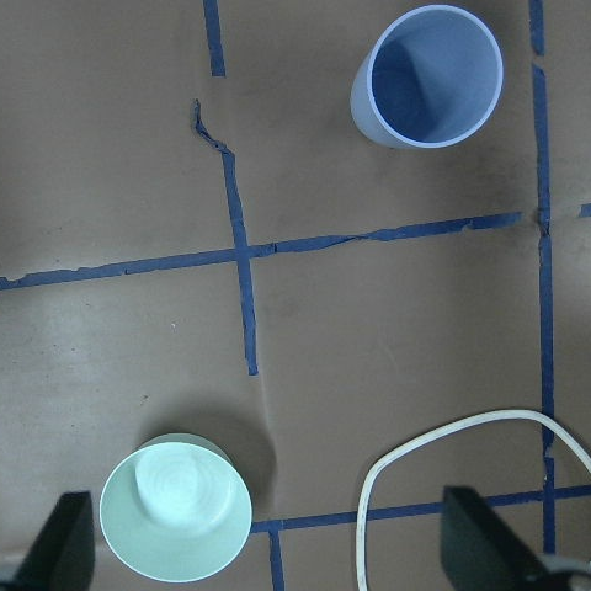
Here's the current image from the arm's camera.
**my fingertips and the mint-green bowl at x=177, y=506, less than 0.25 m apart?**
nope

